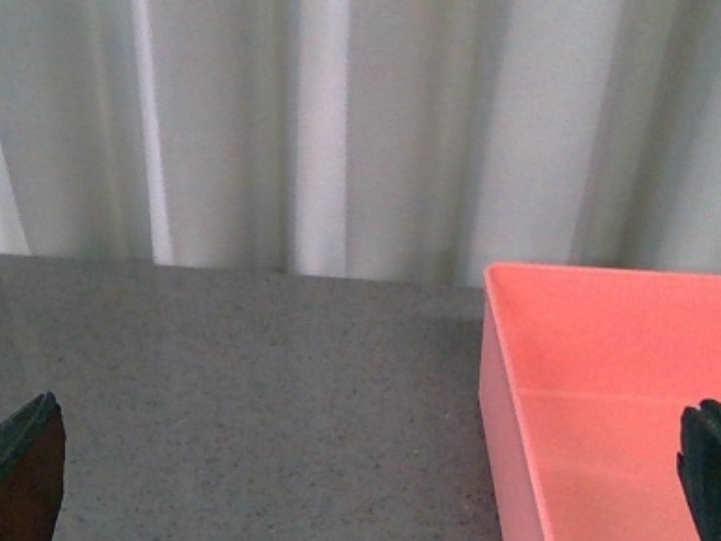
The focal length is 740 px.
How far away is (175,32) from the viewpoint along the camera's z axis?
57.8 centimetres

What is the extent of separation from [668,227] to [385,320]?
0.266 metres

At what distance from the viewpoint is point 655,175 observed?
26.16 inches

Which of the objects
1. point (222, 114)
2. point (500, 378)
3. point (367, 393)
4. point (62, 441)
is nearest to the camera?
point (62, 441)

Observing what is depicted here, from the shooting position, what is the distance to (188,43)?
58.7 centimetres

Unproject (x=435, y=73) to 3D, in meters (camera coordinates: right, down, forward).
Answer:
(0.061, -0.162, 0.609)

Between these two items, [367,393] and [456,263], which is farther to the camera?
[456,263]

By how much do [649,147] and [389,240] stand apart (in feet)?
0.778

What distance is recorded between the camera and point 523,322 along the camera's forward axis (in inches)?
20.96

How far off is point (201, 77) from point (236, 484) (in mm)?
334

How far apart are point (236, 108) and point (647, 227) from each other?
383mm

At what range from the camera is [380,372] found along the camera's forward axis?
56.2cm

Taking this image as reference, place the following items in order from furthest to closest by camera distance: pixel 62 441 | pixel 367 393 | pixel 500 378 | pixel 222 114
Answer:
pixel 222 114 → pixel 367 393 → pixel 500 378 → pixel 62 441

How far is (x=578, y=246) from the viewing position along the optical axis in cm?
67.0

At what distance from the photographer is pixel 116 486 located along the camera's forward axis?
452 millimetres

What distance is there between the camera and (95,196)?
0.692 meters

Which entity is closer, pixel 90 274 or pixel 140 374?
pixel 140 374

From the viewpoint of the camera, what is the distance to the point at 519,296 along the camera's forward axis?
1.717 feet

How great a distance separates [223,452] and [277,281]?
217 millimetres

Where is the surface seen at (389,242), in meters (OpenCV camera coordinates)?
(0.025, -0.026, 0.683)

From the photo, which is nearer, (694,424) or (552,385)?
(694,424)

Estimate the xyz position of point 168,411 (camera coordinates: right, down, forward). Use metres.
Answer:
(-0.135, 0.099, 0.512)

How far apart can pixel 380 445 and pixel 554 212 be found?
0.889ft
